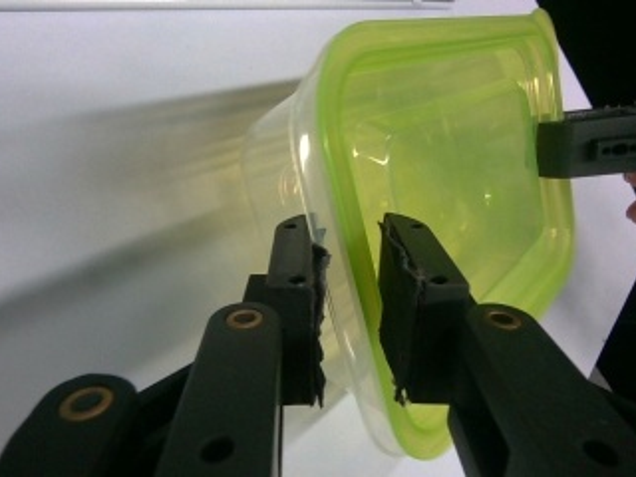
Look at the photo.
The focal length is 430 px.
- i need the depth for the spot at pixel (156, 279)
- 125 mm.
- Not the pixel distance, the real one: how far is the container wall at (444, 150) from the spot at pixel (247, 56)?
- 90 mm.
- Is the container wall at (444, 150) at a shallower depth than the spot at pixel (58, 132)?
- No.
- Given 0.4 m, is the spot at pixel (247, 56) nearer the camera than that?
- Yes.
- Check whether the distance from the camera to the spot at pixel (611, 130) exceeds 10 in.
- No.
